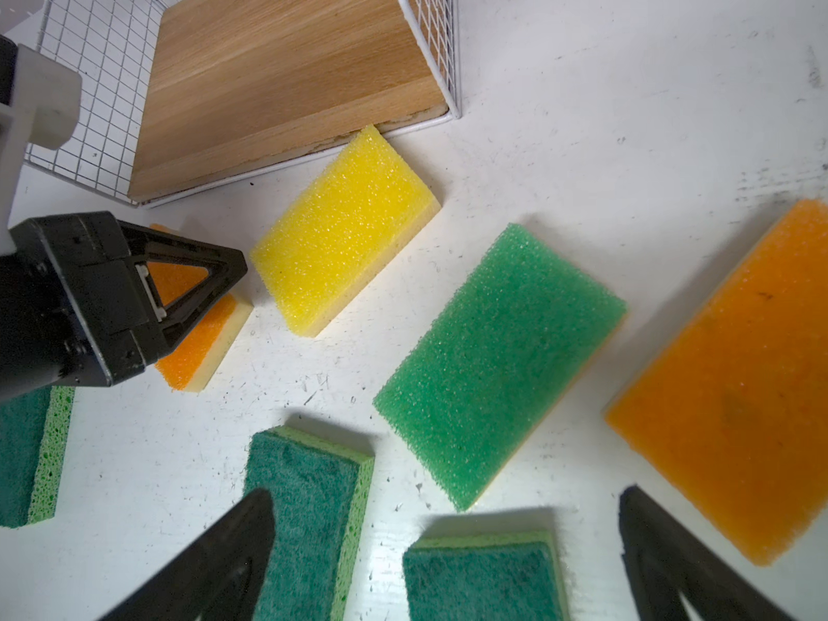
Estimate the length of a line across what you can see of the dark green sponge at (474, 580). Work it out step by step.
Real size: about 6.9 cm
Opposite edges: (406, 585), (559, 575)
Size in the image = sqrt((559 - 406)^2 + (585 - 575)^2) = 153 px
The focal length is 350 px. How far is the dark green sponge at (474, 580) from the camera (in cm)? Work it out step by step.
Distance = focal length * real size / size in the image = 350 * 6.9 / 153 = 15.8 cm
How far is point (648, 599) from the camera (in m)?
0.082
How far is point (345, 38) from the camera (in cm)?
24.8
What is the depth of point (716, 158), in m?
0.169
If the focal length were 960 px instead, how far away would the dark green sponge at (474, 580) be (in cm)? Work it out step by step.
Distance = focal length * real size / size in the image = 960 * 6.9 / 153 = 43.3 cm
